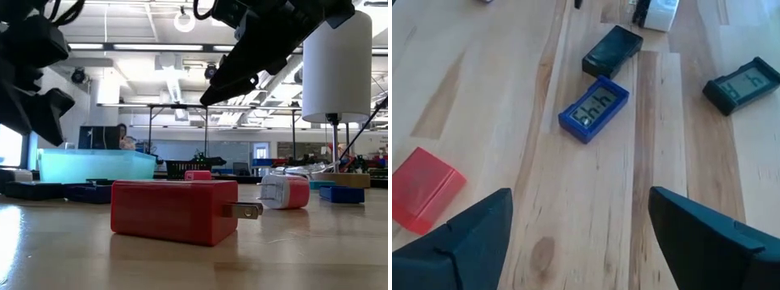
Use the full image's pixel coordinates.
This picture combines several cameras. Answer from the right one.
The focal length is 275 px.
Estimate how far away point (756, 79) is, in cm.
25.6
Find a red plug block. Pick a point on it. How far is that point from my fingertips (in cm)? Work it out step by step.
Where the fingertips would meet: at (586, 197), depth ~ 10.9 cm
Red plug block: at (418, 188), depth ~ 21.1 cm
Ahead = object depth - fingertip depth = 21.1 - 10.9 = 10.2 cm
Right of the fingertips ~ -12.0 cm
Down from the fingertips ~ 1.1 cm
Distance = sqrt(ahead**2 + right**2 + down**2) = sqrt(10.2**2 + (-12.0)**2 + 1.1**2) = 15.8 cm
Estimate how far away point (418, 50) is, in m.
0.32
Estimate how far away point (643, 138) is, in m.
0.25
